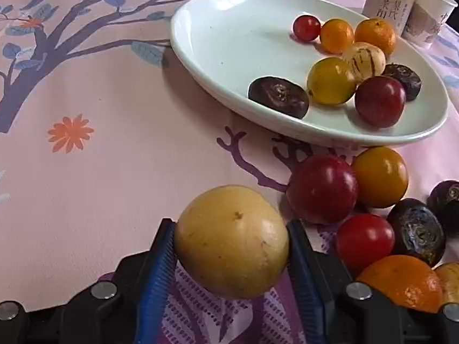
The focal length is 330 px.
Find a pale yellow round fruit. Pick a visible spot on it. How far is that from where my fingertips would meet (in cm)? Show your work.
Where the fingertips would meet: pixel (228, 232), depth ~ 13.1 cm
Pale yellow round fruit: pixel (231, 241), depth ~ 9.8 cm
Forward = object depth - fingertip depth = 9.8 - 13.1 = -3.3 cm
Right of the fingertips ~ 0.1 cm
Down from the fingertips ~ -0.6 cm
Total distance = sqrt(forward**2 + right**2 + down**2) = sqrt((-3.3)**2 + 0.1**2 + (-0.6)**2) = 3.4 cm
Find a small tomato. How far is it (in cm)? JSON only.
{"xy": [366, 241], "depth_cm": 14.9}
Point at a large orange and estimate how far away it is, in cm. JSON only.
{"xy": [399, 288], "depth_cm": 11.8}
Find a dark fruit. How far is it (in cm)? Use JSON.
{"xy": [417, 231], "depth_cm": 16.1}
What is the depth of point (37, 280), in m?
0.13
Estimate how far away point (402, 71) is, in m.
0.27
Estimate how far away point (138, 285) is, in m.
0.08
